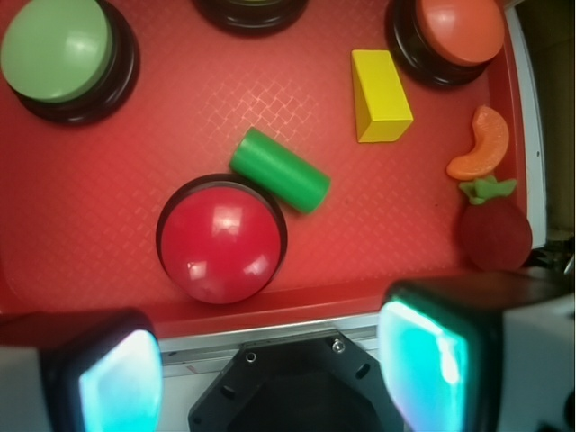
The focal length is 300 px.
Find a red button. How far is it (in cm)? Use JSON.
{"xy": [222, 238], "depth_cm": 16.7}
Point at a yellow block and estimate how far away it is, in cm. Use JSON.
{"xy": [382, 108], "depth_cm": 18.6}
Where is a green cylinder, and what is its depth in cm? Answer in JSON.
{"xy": [261, 159], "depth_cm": 17.4}
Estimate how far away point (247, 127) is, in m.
0.197
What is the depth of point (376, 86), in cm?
19.1
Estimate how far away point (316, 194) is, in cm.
17.9
